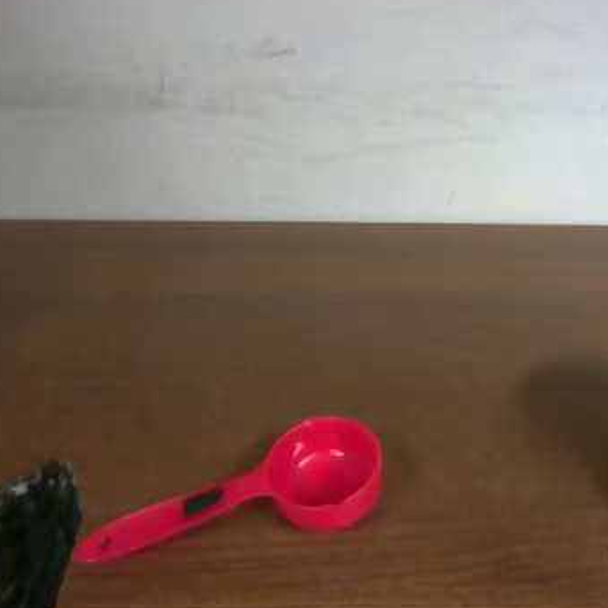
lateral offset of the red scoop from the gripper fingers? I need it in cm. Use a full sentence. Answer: In the left-right direction, the red scoop is displaced from the claw by 2.1 cm left.
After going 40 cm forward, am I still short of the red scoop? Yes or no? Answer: No
